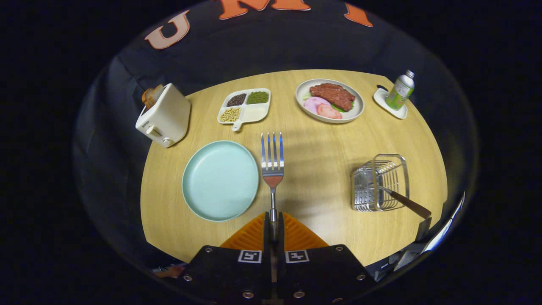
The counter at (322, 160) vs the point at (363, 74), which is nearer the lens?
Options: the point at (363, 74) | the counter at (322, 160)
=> the counter at (322, 160)
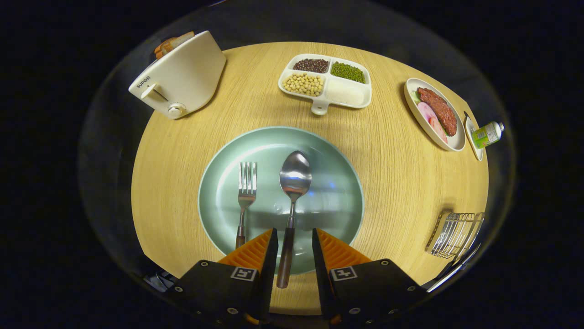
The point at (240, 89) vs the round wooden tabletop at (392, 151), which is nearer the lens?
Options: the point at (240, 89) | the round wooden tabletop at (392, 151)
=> the round wooden tabletop at (392, 151)
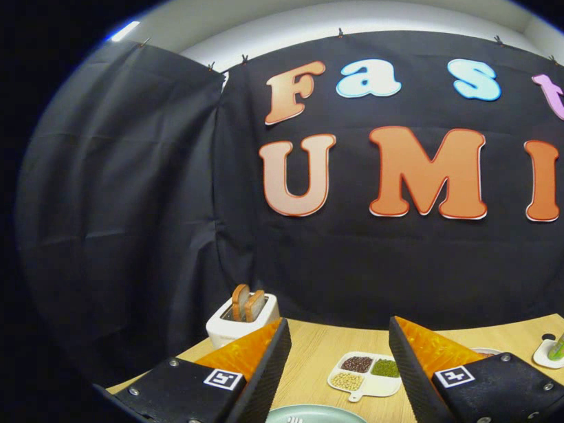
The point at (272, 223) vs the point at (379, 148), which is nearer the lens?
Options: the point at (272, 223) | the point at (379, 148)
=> the point at (379, 148)
